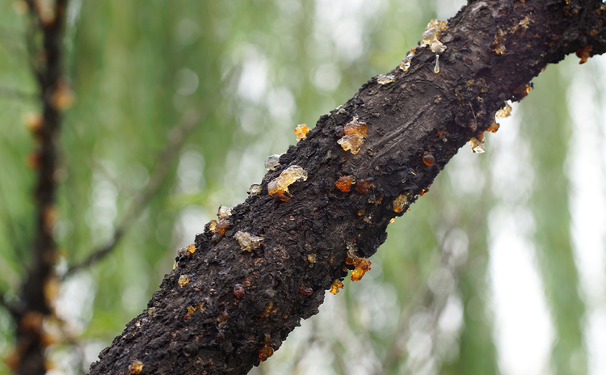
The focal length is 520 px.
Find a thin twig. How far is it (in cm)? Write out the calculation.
Location: (153, 183)
Opposite edges: (64, 277), (212, 94)
Size in the image = sqrt((212 - 64)**2 + (277 - 94)**2) = 235 px
Real size ~ 33.9 cm
Distance from the camera = focal length * real size / size in the image = 520 * 33.9 / 235 = 75.0 cm
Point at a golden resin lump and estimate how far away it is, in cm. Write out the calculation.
Location: (285, 182)
Opposite edges: (270, 195), (302, 168)
Size in the image = sqrt((302 - 270)**2 + (195 - 168)**2) = 42 px
Real size ~ 2.6 cm
Distance from the camera = focal length * real size / size in the image = 520 * 2.6 / 42 = 32.2 cm
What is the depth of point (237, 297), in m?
0.309
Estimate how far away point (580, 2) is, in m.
0.342
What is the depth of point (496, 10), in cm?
34.6
